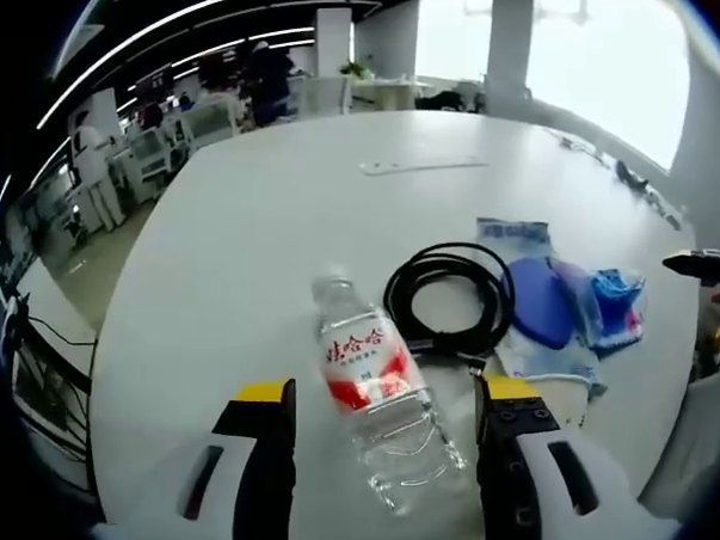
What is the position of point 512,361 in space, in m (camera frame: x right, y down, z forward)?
(0.116, 0.070, 0.159)

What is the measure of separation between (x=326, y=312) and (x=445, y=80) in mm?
3894

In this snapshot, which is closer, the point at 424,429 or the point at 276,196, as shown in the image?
the point at 424,429

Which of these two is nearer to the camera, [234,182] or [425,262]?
[425,262]

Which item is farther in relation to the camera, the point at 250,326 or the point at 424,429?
the point at 250,326

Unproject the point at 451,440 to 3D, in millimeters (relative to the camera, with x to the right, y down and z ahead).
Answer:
(60, 115, 134)

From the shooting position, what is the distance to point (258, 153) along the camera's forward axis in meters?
0.541

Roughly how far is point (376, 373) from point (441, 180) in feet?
1.166

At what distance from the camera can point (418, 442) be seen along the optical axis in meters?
0.102

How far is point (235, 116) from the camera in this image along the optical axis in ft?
5.596

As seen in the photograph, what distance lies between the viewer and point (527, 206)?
0.338m

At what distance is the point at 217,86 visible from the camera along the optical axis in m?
1.523

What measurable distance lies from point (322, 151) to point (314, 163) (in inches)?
2.75

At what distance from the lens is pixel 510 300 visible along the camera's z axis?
186mm

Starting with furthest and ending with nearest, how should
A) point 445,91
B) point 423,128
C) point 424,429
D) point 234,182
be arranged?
1. point 445,91
2. point 423,128
3. point 234,182
4. point 424,429

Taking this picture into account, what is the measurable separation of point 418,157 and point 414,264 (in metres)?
0.330

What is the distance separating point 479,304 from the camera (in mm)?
212

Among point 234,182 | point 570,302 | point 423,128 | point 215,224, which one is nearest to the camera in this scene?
point 570,302

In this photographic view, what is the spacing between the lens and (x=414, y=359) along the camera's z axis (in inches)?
7.11

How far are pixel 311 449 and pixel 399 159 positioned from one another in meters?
0.474

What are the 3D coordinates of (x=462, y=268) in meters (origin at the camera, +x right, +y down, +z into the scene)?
(0.096, -0.002, 0.223)

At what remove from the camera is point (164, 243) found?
30.8cm

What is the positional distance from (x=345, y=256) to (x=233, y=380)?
16.4 centimetres
